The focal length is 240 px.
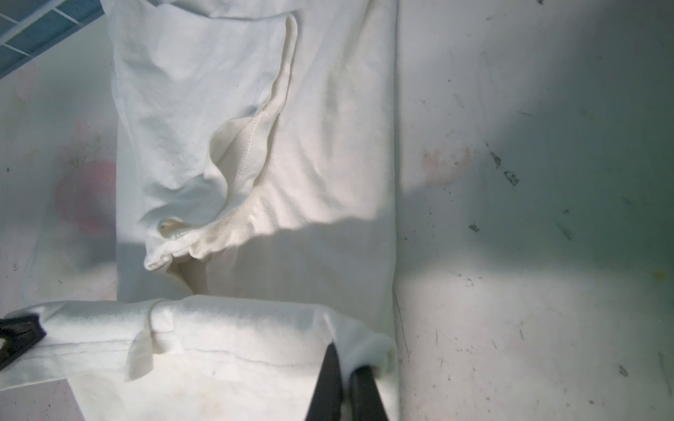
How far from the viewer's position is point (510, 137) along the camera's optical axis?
0.134m

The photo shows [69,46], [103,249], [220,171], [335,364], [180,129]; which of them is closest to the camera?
[335,364]

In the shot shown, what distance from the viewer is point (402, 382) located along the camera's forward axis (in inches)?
5.78

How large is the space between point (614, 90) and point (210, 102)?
26.5cm

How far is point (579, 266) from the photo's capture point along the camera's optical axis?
122 millimetres

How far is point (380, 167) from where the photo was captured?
0.503 ft

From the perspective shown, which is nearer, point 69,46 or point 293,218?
point 293,218

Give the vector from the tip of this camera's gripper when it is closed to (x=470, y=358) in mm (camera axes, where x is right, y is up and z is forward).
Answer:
(74, -24, 42)

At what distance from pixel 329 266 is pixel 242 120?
0.387 feet

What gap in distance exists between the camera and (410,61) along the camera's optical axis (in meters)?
0.152

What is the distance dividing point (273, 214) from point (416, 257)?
0.341 feet

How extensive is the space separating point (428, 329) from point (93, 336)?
0.643 ft

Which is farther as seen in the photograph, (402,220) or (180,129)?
(180,129)

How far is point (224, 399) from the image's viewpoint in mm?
158

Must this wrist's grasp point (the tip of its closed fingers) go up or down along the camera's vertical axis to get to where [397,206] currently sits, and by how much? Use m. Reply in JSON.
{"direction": "up", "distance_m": 0.058}

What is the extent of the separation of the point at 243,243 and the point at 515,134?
0.626 feet

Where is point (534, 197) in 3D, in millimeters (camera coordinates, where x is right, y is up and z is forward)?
(104, 11, 129)

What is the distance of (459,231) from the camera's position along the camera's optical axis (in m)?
0.140

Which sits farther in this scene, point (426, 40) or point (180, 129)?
point (180, 129)

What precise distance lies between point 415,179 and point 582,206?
0.084 meters

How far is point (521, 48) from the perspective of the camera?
13.4 cm

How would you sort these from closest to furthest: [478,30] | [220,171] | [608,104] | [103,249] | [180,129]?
[608,104]
[478,30]
[220,171]
[180,129]
[103,249]

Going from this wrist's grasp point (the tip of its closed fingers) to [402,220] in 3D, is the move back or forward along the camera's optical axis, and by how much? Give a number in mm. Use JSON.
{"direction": "forward", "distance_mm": 56}

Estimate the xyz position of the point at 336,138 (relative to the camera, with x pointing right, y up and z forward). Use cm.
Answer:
(-0.4, 5.2, 16.2)

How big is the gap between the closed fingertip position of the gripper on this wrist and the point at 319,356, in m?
0.012

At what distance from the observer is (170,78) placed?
0.213 m

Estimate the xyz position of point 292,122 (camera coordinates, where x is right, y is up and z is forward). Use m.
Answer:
(-0.037, 0.067, 0.175)
